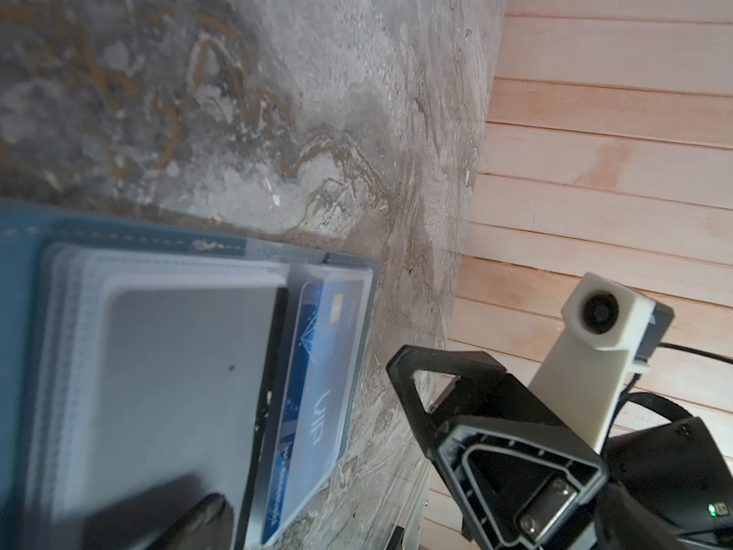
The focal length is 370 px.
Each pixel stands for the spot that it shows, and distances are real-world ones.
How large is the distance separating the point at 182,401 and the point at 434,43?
0.762 ft

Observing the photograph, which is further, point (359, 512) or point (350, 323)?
point (359, 512)

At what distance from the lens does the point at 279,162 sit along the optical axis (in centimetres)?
12.3

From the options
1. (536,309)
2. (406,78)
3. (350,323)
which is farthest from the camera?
(536,309)

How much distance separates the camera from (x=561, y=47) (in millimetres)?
486

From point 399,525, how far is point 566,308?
1.284 feet

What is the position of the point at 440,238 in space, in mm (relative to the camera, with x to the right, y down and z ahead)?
(73, -32, 353)

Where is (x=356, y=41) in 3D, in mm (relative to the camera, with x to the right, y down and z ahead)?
(-3, -84, 151)

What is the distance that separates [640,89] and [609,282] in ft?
1.42

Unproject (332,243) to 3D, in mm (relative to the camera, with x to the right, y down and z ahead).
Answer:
(-13, -12, 163)

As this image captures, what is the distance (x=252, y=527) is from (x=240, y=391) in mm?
51

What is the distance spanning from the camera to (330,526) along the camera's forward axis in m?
0.23

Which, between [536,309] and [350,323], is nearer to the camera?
[350,323]

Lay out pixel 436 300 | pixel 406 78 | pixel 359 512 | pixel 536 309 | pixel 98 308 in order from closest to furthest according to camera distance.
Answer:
pixel 98 308 < pixel 406 78 < pixel 359 512 < pixel 436 300 < pixel 536 309

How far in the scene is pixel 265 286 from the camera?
110 mm

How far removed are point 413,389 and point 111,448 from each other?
127 millimetres

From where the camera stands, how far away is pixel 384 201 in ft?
0.68

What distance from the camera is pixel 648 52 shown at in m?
0.45

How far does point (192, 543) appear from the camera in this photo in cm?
8.0

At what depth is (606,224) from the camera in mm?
498

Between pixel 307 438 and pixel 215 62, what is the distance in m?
0.12

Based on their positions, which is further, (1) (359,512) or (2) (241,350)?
(1) (359,512)

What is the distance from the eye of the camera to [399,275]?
0.26 meters
